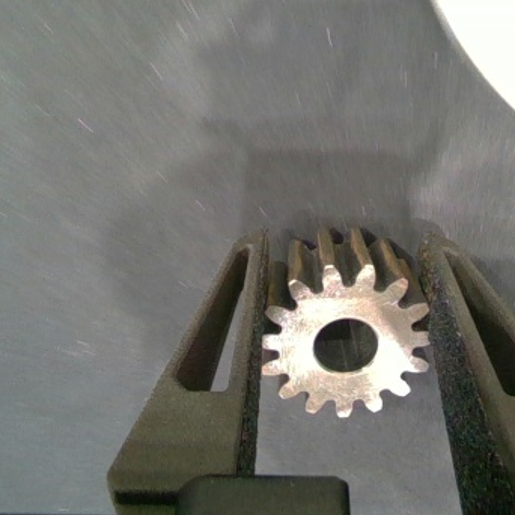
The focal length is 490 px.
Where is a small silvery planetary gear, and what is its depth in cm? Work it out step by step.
Pixel: (347, 342)
Edges: (345, 241), (345, 416)
Span in pixels = 416 - 241 = 175 px
True span: about 4.8 cm
Depth = focal length * true span / span in pixels = 490 * 4.8 / 175 = 13.4 cm
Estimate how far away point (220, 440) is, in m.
0.07
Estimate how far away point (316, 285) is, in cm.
11.9
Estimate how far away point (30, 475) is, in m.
0.16
